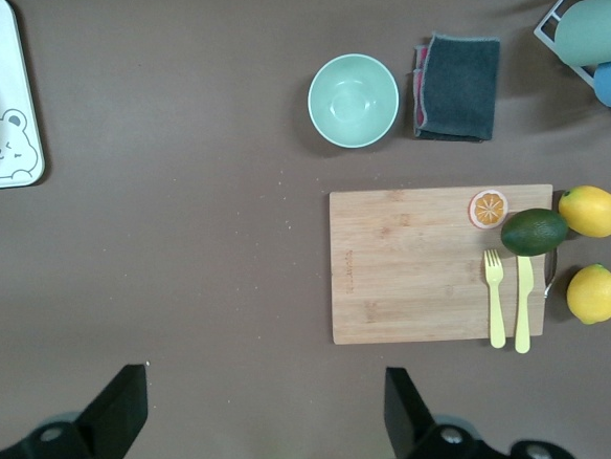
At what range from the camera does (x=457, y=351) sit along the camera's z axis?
2.157ft

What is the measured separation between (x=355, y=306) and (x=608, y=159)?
43.7 centimetres

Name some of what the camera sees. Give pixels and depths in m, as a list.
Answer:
- mint round bowl (353,101): 0.570 m
- folded dark cloth (457,86): 0.568 m
- cutting board (409,265): 0.617 m

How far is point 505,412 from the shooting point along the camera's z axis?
678mm

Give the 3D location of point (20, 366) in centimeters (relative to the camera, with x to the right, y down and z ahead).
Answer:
(-46.9, 22.5, 64.9)

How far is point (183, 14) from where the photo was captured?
0.563 meters

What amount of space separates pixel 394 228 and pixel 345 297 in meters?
0.128

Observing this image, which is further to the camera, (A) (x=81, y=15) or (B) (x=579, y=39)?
(A) (x=81, y=15)

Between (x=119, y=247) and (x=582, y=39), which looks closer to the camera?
(x=582, y=39)

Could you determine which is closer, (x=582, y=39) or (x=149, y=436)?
(x=582, y=39)

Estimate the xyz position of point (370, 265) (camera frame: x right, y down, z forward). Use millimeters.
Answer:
(99, 55, 616)

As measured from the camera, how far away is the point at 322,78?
1.777ft

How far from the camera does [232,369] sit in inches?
25.90

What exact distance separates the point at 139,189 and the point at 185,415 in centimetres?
38.2

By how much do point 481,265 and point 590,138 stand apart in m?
0.244

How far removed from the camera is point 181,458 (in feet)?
2.250

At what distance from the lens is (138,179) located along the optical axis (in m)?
0.602

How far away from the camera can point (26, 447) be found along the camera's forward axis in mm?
99
